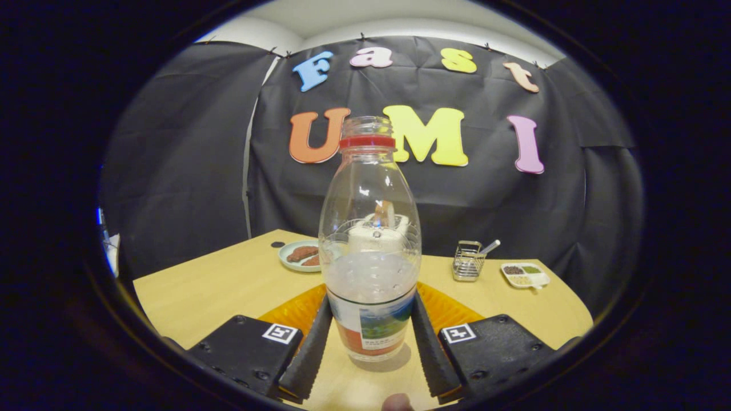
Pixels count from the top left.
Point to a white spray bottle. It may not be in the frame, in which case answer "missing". missing
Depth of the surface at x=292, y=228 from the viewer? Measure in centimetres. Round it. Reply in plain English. By my estimate, the surface at x=292, y=228 is 87 cm from the camera.
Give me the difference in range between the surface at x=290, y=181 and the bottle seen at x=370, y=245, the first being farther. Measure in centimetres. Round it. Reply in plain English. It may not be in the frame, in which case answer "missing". The depth of the surface at x=290, y=181 minus the depth of the bottle seen at x=370, y=245 comes out to 75 cm.
